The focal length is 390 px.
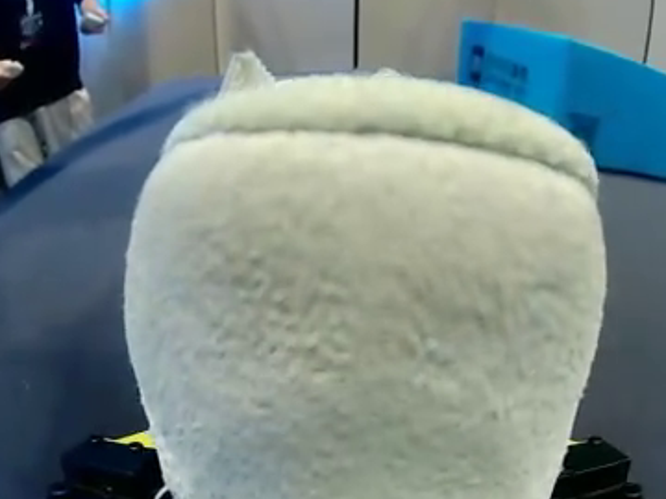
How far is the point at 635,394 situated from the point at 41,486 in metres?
0.268

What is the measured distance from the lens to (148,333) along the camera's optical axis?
48mm

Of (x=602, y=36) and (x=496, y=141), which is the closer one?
(x=496, y=141)

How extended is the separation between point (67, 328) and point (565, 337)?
22.5 centimetres

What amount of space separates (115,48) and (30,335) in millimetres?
2126

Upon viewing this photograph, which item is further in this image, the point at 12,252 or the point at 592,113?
the point at 592,113

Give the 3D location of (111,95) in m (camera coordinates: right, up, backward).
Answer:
(-1.242, 0.889, -1.820)

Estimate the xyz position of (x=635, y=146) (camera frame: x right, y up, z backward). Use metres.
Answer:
(0.358, 0.132, -0.351)

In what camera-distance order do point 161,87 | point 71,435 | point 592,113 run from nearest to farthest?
point 71,435
point 592,113
point 161,87

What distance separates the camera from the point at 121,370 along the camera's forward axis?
0.512 ft

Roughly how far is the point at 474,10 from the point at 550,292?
190.7cm

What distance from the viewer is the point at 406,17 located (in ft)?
4.736

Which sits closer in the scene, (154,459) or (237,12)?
(154,459)

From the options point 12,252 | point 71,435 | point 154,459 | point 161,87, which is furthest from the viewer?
point 161,87

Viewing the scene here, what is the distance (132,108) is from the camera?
2.045 ft

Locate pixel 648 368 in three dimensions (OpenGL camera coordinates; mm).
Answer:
(164, -59, -147)

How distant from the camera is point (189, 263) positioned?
1.75 inches

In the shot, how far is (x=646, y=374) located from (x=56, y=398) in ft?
0.955

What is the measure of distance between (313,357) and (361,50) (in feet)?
5.560

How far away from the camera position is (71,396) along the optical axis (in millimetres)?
141

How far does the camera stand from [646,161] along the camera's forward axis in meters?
0.361

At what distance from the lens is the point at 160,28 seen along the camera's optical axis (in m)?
1.643

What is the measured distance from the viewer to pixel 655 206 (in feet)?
1.004
